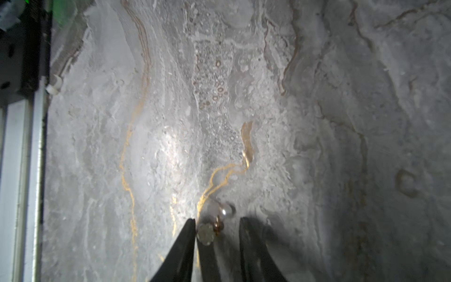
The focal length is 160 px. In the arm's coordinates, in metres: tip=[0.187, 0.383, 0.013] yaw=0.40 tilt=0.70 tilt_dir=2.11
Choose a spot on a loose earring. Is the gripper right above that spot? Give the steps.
Loose earring: at (207, 234)
Where the gripper would land: (220, 225)
Error right in the image ≈ -0.009 m
Error up in the image ≈ -0.005 m
Image right, in the arm's axes = (cos(yaw), sin(yaw)) = (cos(0.40), sin(0.40)) = (0.921, 0.389)
Image up, in the arm's axes = (-sin(yaw), cos(yaw)) = (-0.389, 0.921)
Move = error right × image right + error up × image up = -0.009 × (0.921, 0.389) + (-0.005) × (-0.389, 0.921) = (-0.006, -0.008) m
Target = tip + move = (0.187, 0.383) + (-0.006, -0.008) = (0.181, 0.375) m
Distance to move = √((-0.006)² + (-0.008)²) = 0.010 m
Lined up (within 0.02 m)? 0.010 < 0.02, so yes
